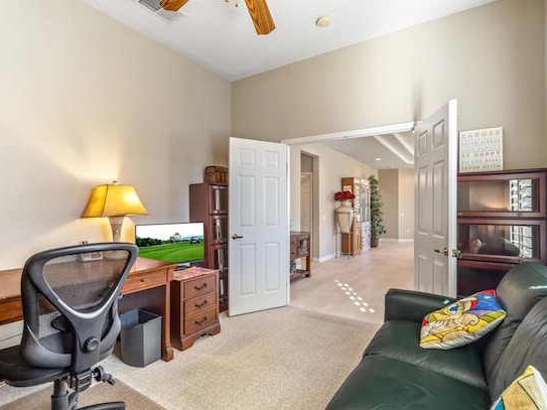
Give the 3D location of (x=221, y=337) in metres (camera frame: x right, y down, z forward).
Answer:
(-0.51, 1.29, 2.88)

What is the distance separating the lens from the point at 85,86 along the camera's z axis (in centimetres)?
271

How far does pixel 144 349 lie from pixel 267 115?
3.10 metres

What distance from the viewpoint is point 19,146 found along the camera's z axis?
90.2 inches

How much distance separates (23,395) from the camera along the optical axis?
198cm

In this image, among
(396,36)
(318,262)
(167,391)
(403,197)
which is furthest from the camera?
(403,197)

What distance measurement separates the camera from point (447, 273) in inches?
97.4

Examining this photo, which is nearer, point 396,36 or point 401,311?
point 401,311

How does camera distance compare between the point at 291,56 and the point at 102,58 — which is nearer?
the point at 102,58

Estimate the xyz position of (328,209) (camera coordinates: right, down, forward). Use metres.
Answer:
(1.39, 0.10, 7.50)

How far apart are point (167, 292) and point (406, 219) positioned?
1049cm

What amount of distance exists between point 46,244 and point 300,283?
11.7 feet

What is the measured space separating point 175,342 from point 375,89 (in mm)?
3283

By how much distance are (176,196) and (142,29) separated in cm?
180

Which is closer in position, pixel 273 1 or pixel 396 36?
pixel 273 1

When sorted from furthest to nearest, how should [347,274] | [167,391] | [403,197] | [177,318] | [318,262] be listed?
[403,197], [318,262], [347,274], [177,318], [167,391]

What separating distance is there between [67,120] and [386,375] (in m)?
3.01

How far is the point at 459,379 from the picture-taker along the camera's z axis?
1.42 metres

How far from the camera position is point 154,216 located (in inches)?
129

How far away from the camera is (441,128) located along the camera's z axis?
2.57m

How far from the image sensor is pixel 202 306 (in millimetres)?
2837

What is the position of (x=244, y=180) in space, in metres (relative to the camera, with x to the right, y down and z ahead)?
(-0.35, -0.29, 3.58)

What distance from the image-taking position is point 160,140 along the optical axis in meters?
3.39
